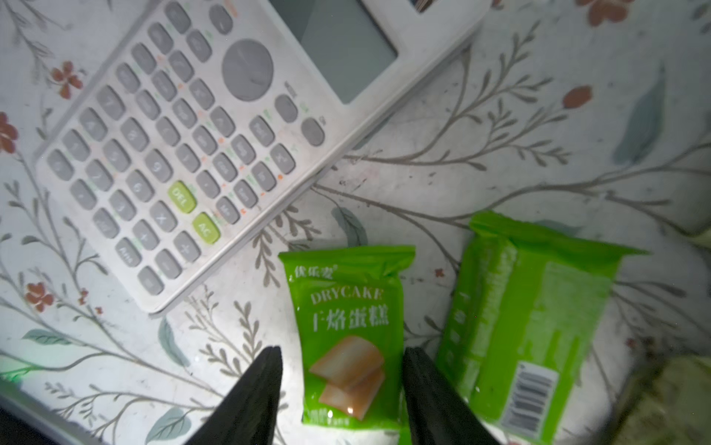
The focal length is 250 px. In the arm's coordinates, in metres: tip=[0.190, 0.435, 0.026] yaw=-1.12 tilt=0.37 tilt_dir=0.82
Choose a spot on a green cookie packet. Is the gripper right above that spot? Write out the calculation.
Green cookie packet: at (349, 327)
Going straight down, the gripper lands at: (346, 360)
Offset right in the picture ≈ 0.002 m
Offset up in the picture ≈ 0.013 m
Picture right, in the arm's axes = (cos(yaw), sin(yaw)) = (cos(-1.12), sin(-1.12)) = (0.436, -0.900)
Picture up, in the arm's axes = (-sin(yaw), cos(yaw)) = (0.900, 0.436)
Move = offset right · picture right + offset up · picture up = 0.002 · (0.436, -0.900) + 0.013 · (0.900, 0.436) = (0.013, 0.004) m
Target = tip + move = (0.190, 0.435) + (0.013, 0.004) = (0.203, 0.439) m
Distance to move = √(0.013² + 0.004²) = 0.014 m
Lined up (within 0.02 m)? 0.014 < 0.02, so yes
